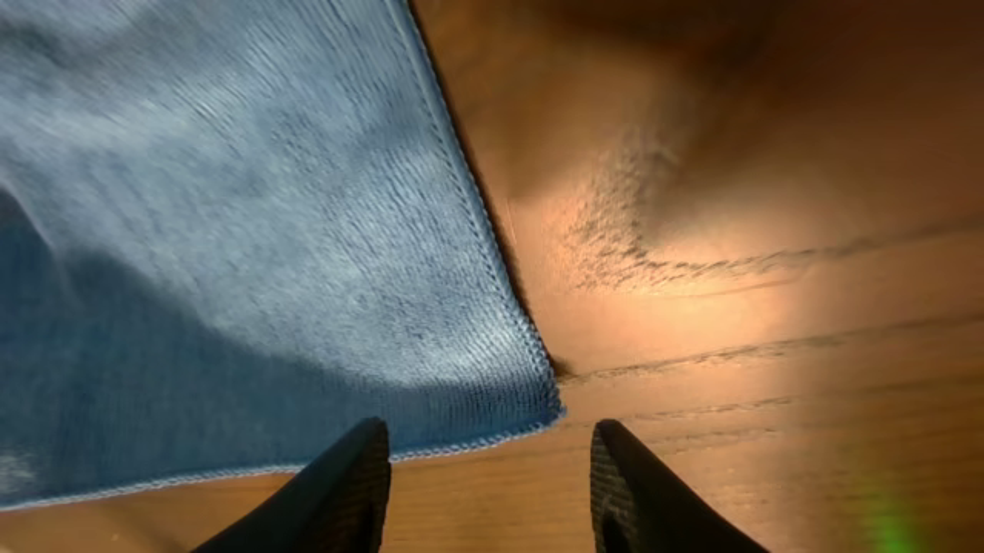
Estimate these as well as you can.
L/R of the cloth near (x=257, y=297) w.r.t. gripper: Left
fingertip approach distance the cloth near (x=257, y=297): 7.7 cm
